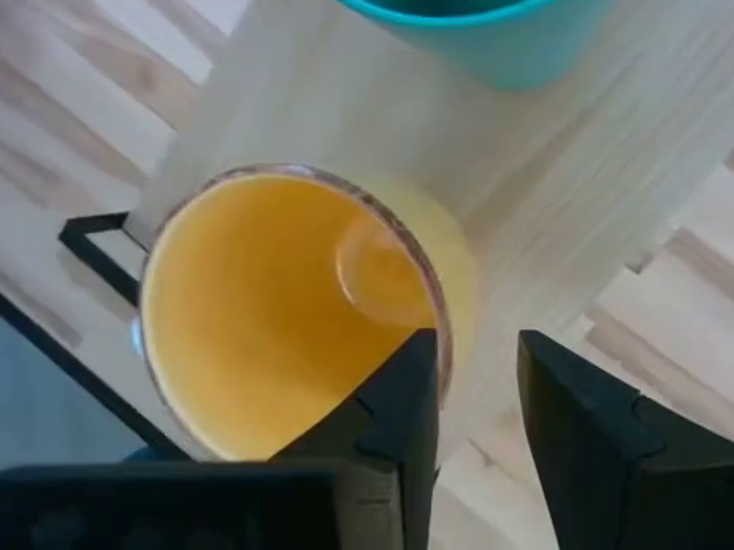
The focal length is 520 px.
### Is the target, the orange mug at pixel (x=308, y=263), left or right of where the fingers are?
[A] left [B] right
A

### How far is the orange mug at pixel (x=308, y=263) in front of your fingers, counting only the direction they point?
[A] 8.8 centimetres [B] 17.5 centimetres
A

